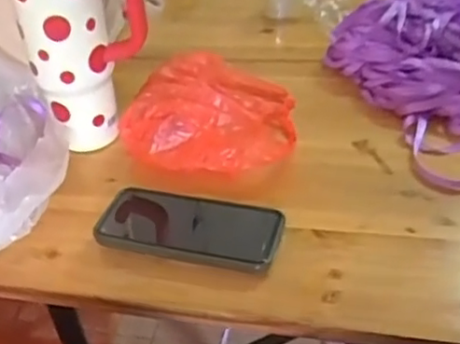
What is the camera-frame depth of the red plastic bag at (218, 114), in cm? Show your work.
Edge pixels: (119, 130), (296, 131)
Real size parallel to the image plane: about 18.8 cm
Size in the image = sqrt((296 - 119)^2 + (131 - 130)^2) = 177 px
Focal length: about 650 px
Distance from the camera = focal length * real size / size in the image = 650 * 18.8 / 177 = 69.0 cm
